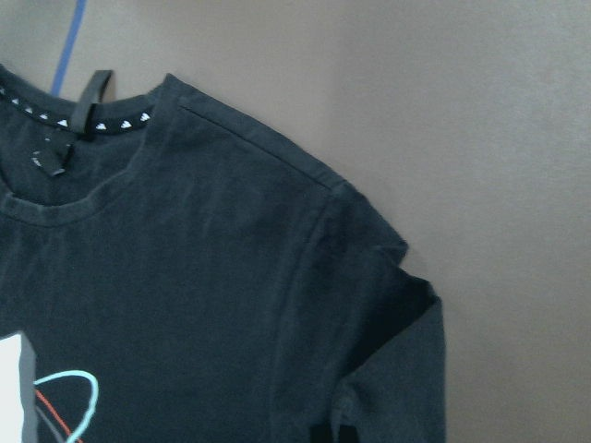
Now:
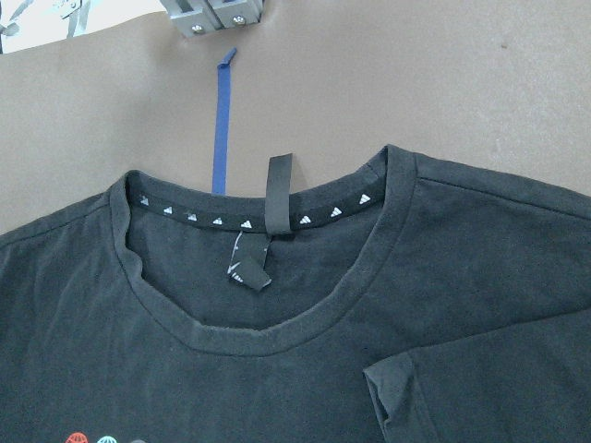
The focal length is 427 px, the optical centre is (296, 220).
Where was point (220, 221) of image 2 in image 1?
[45, 117]
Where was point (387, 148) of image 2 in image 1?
[167, 77]
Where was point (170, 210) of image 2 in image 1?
[16, 101]
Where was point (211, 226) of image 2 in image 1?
[38, 119]
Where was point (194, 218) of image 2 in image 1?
[30, 110]
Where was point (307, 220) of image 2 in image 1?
[103, 127]
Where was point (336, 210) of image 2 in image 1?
[126, 123]
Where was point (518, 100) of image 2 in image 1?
[284, 53]
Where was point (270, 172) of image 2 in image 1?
[89, 82]
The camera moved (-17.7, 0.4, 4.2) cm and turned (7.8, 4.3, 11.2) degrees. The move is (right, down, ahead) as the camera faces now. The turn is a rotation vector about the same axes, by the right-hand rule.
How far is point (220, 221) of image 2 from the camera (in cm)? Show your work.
Match in image 1: (45, 117)
Lens distortion: small
Without the rotation = (45, 117) rotated by (-7.8, -4.3, -11.2) degrees = (-6, 228)
Disparity in x = -6 − 220 = -226 px
Pixels from centre = -6 − 296 = -302 px
Depth = (focal length × move right − pixels from centre × move ahead) ÷ disparity = (427 × (-17.7) − (-302) × 4.2) ÷ (-226) = (-7557.9 − (-1268.4)) ÷ (-226) = -6289.5 ÷ (-226) = 27.8 cm
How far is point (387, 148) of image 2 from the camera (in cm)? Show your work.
Match in image 1: (167, 77)
Lens distortion: small
Without the rotation = (167, 77) rotated by (-7.8, -4.3, -11.2) degrees = (116, 166)
Disparity in x = 116 − 387 = -271 px
Pixels from centre = 116 − 296 = -180 px
Depth = (focal length × move right − pixels from centre × move ahead) ÷ disparity = (427 × (-17.7) − (-180) × 4.2) ÷ (-271) = (-7557.9 − (-756)) ÷ (-271) = -6801.9 ÷ (-271) = 25.1 cm
